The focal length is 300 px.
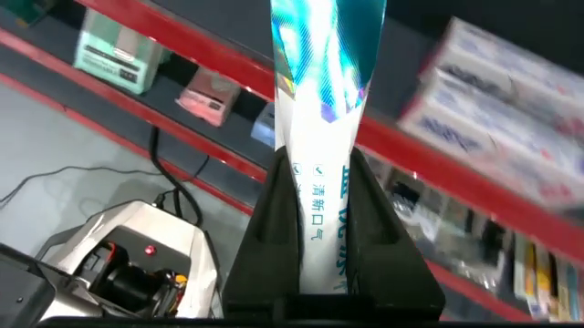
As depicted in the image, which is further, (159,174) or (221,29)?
(159,174)

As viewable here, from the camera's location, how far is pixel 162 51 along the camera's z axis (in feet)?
2.464

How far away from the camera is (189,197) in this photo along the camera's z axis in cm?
114.8

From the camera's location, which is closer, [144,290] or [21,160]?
[144,290]

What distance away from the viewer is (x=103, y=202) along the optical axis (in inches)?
47.11

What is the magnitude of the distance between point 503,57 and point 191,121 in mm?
638

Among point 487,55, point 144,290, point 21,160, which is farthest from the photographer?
point 21,160

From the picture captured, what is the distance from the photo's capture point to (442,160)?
0.317 meters

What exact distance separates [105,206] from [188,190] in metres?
0.342

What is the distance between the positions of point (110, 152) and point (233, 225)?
0.594m

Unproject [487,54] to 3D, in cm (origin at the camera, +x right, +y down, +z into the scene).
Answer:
(19.6, -10.9, 29.8)

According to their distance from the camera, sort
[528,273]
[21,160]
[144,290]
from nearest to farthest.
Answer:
[528,273] < [144,290] < [21,160]

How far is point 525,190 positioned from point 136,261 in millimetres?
1028

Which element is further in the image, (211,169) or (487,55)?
(211,169)

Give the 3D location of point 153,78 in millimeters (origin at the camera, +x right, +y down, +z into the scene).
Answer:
(-346, -215, 761)

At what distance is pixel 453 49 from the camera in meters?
0.294

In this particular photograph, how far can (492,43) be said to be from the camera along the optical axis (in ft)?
1.000

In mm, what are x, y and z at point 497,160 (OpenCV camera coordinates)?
(194, -2, 280)

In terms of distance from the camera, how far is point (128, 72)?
71.7cm

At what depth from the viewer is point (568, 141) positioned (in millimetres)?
277

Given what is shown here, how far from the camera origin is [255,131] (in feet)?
2.399

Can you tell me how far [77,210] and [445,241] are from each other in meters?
1.300

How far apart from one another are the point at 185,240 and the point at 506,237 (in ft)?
2.958
